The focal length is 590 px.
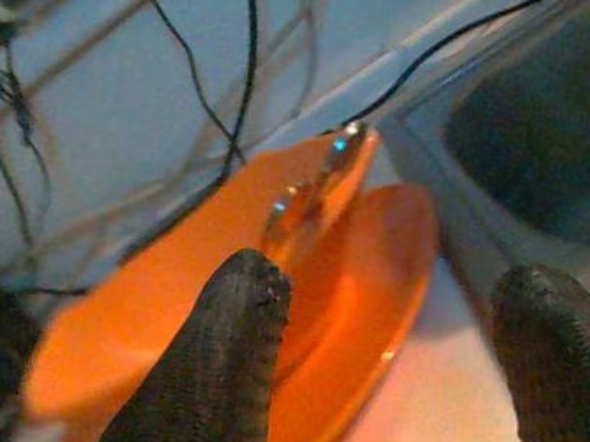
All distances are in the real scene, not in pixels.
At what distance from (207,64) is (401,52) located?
0.178m

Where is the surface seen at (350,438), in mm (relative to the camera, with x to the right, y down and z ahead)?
(19, 76, 199)

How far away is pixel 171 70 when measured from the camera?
0.545 m

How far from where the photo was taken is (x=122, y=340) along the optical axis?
0.316 meters

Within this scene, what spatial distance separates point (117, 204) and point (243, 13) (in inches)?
8.72

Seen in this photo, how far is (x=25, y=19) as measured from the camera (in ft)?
1.698

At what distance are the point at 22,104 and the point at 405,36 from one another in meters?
0.339

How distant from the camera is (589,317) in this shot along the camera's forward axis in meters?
0.074

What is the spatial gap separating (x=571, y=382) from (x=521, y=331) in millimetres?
16

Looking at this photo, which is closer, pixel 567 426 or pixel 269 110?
pixel 567 426

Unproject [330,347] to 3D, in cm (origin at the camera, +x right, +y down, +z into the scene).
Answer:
(1.6, 5.6, 25.7)

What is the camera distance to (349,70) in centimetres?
55.6

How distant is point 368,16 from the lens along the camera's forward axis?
1.761ft

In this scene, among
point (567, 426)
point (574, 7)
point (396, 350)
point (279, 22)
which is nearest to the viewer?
point (567, 426)

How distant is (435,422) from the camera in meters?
0.180

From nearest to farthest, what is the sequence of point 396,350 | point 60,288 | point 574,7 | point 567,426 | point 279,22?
point 567,426
point 396,350
point 574,7
point 279,22
point 60,288

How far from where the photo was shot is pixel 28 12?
19.94 inches

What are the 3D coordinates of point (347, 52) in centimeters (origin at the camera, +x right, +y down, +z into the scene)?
(5.0, -15.6, 55.0)

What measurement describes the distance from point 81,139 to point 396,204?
1.240ft

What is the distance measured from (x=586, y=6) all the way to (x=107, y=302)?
411 millimetres

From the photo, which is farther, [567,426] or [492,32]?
[492,32]

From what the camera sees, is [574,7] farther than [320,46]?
No

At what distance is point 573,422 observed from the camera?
0.224ft
